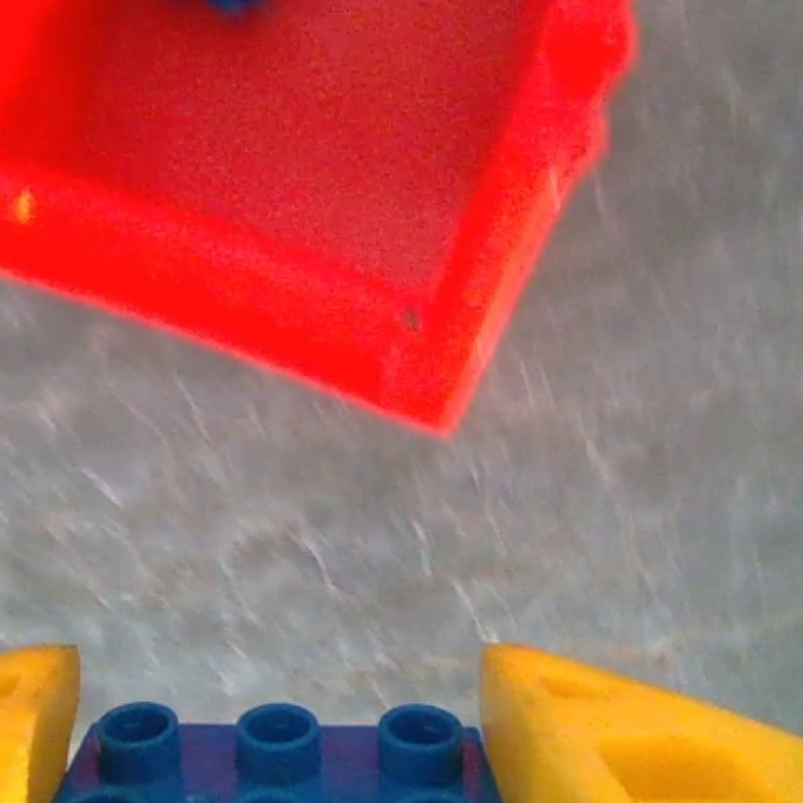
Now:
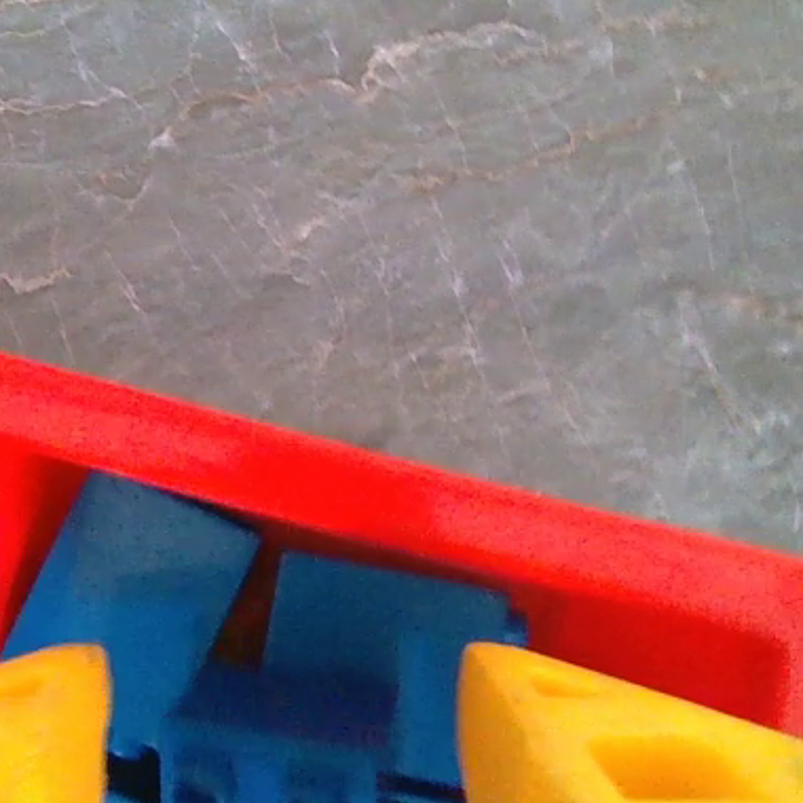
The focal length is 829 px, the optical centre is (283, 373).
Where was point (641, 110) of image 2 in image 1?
out of view
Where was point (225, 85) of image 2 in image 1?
out of view
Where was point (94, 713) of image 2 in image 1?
on the gripper
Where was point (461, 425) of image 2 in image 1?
out of view
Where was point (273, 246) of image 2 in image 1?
out of view
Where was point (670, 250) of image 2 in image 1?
out of view
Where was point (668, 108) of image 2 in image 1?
out of view
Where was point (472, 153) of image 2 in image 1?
out of view
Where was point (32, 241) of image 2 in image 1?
out of view
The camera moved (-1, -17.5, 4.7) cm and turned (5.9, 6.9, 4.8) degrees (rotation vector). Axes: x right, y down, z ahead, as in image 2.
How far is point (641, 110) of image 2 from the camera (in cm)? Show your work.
Same point in image 1: out of view, so can't triangulate
Depth ≈ 18.2 cm
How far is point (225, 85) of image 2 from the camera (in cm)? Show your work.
Same point in image 1: out of view, so can't triangulate
Depth ≈ 18.6 cm
